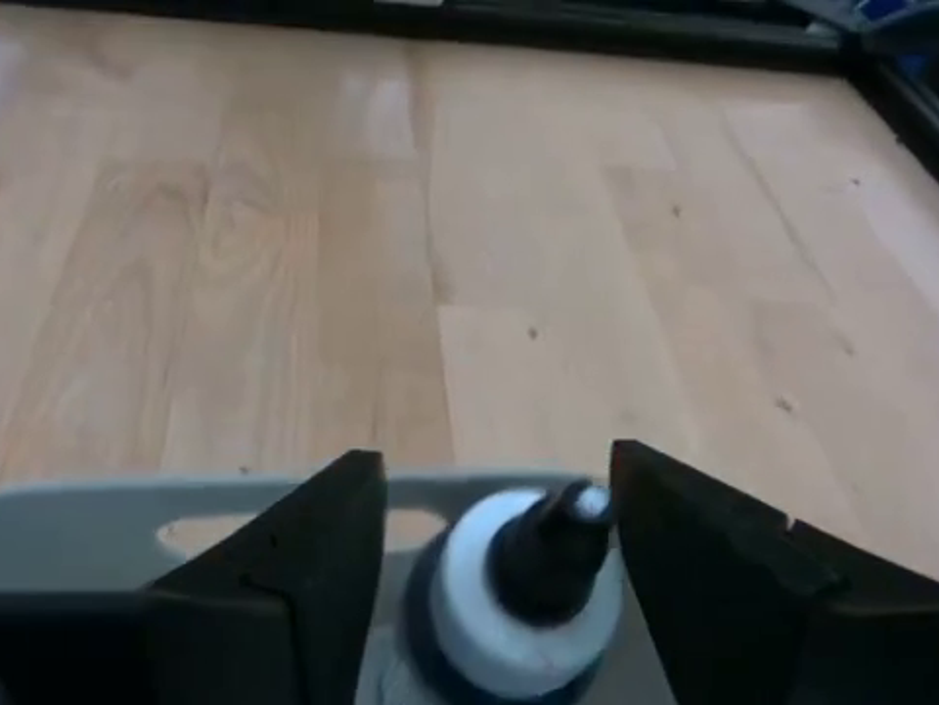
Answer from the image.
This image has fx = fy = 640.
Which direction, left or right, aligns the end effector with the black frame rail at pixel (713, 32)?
right

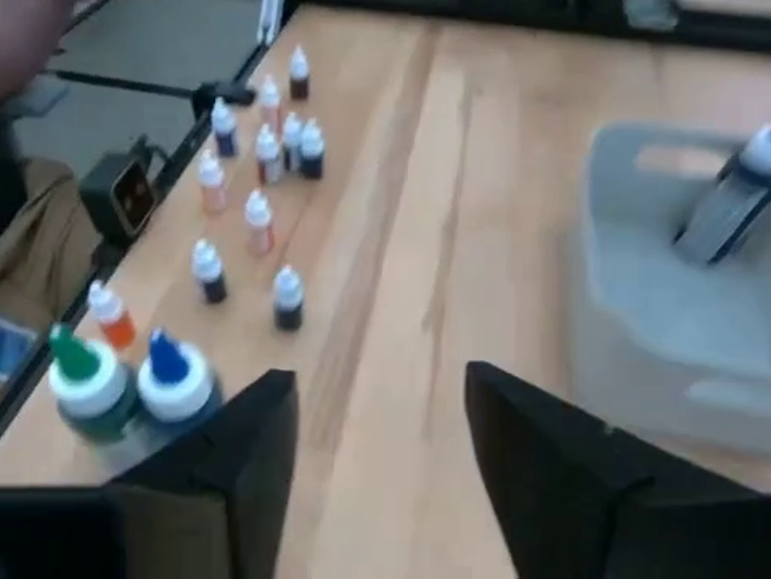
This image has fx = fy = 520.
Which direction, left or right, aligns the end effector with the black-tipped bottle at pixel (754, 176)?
right

